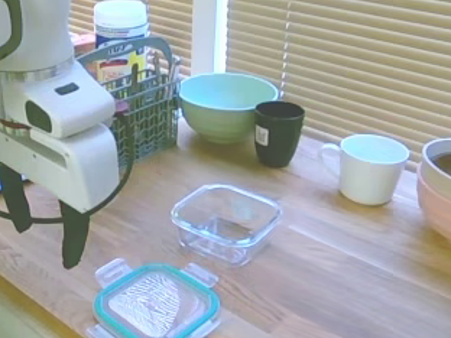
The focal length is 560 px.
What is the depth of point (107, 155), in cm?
47.8
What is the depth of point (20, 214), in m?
0.616
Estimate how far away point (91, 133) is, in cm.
47.3
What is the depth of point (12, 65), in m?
0.454
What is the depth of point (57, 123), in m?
0.447
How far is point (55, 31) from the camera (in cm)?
45.7
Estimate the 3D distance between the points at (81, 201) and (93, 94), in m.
0.093
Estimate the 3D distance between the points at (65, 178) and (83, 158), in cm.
4.5
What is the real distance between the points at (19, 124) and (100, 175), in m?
0.089
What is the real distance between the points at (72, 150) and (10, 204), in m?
0.183
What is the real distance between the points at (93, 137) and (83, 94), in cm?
3.7
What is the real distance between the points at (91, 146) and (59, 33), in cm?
9.6
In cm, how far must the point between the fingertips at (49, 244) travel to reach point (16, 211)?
5.1
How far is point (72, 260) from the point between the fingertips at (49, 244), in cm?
5.1
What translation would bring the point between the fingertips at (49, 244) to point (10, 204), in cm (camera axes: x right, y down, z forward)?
-4.3, -4.4, 0.1
